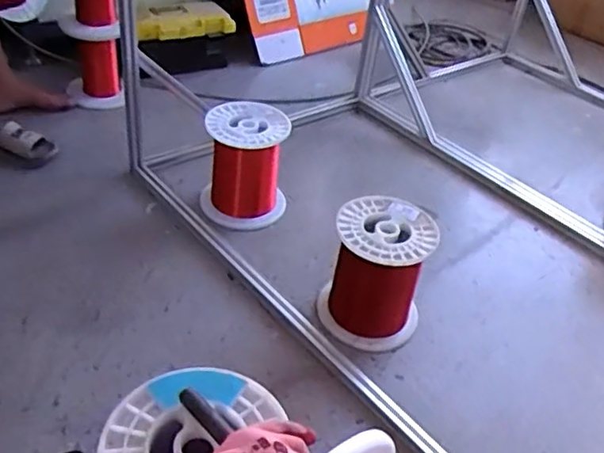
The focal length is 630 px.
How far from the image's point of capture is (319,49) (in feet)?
7.487

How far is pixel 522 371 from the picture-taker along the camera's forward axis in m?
1.260

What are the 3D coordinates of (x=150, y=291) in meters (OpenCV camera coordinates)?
(-0.308, 0.131, 1.272)

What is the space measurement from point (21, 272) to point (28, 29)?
2.556ft

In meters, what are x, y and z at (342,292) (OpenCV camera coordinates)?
(0.077, 0.128, 1.213)

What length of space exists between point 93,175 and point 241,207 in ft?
1.357

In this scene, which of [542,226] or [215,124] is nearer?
[215,124]

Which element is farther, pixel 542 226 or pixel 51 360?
pixel 542 226

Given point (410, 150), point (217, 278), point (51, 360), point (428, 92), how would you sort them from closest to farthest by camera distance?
point (51, 360)
point (217, 278)
point (410, 150)
point (428, 92)

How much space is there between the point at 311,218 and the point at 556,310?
59.0 centimetres

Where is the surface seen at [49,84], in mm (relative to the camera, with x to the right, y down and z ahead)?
(-823, -464, 2043)

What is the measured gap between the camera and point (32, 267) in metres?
1.366

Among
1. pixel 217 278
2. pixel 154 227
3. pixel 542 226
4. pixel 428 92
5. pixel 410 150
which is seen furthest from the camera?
pixel 428 92

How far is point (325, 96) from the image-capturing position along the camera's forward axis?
6.748 ft

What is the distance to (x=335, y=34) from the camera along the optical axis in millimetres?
2331

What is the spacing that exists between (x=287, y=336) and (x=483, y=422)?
1.311ft

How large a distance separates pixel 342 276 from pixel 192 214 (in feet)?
1.560

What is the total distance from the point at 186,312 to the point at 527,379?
2.269ft

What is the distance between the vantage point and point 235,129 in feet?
4.571

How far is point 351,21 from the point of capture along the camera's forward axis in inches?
90.17

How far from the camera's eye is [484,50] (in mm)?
2445

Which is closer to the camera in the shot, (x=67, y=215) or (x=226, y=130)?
(x=226, y=130)

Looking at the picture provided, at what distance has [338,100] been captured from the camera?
6.723ft
